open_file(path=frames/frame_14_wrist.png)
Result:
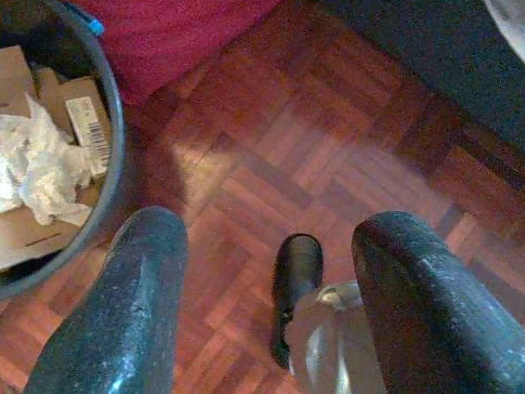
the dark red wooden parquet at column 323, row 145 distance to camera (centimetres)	68
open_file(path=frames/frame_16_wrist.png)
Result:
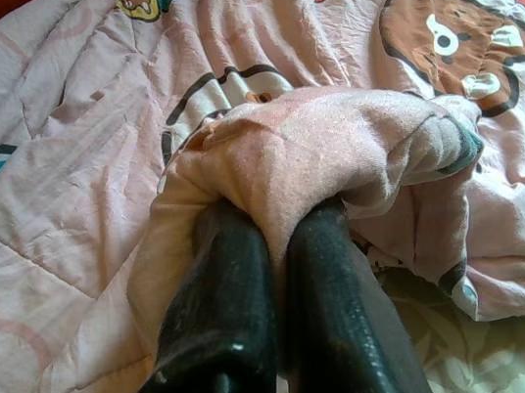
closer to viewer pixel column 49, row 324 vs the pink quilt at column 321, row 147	pink quilt at column 321, row 147
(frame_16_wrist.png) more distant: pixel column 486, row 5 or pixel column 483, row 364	pixel column 486, row 5
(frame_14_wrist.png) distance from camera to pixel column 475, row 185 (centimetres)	69
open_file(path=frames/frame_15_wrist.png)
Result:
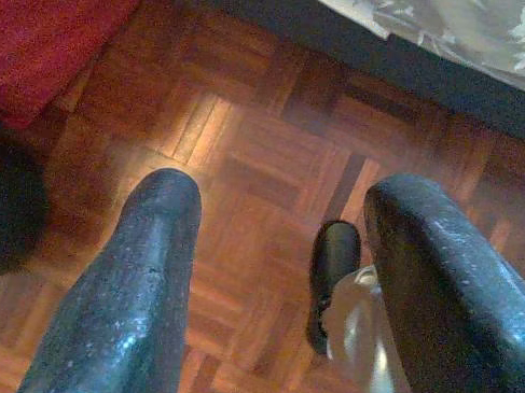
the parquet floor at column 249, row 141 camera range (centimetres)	66
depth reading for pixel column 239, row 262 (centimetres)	67
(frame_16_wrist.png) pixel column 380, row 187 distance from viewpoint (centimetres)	9
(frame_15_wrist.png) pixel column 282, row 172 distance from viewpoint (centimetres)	67
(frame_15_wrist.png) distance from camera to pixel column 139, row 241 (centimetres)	7
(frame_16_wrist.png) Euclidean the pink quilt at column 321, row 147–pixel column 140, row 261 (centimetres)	7
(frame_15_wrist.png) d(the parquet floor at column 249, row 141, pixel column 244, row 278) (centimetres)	21
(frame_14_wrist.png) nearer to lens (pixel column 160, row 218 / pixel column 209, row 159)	pixel column 160, row 218
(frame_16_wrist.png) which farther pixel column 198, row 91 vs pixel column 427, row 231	pixel column 198, row 91
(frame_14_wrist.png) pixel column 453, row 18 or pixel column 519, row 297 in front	pixel column 453, row 18
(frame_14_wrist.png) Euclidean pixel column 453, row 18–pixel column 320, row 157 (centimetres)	25
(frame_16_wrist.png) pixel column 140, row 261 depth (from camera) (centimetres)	12
